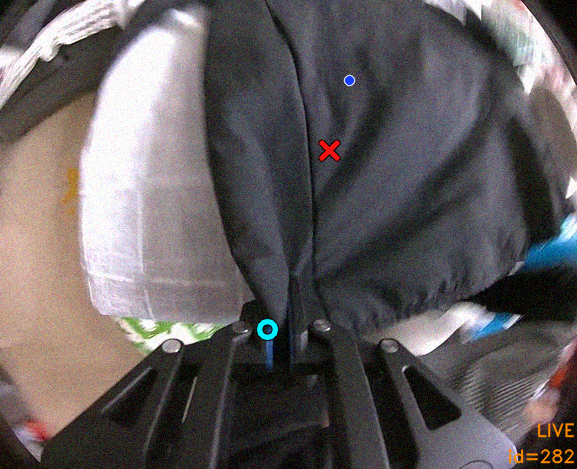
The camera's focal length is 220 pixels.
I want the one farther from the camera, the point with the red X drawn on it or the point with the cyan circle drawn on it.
The point with the red X drawn on it.
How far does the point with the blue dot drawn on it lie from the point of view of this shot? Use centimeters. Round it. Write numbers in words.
Twelve centimetres.
